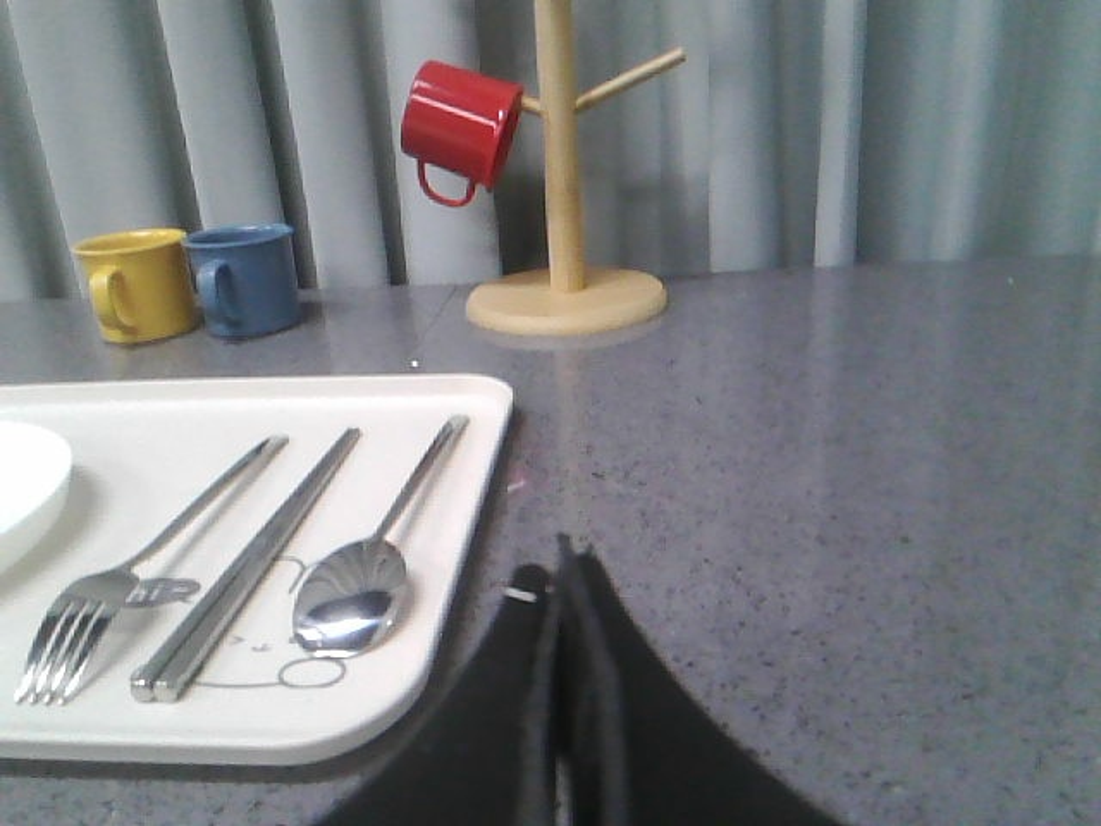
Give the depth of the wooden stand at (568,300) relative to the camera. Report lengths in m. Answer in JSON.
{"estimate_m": 0.609}

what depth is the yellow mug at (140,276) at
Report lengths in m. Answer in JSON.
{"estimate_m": 0.591}

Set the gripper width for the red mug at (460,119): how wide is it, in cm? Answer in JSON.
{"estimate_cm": 7.2}

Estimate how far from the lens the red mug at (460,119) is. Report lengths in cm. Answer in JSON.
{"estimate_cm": 56.1}

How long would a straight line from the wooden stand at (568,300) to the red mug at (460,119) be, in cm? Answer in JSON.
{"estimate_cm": 14.3}

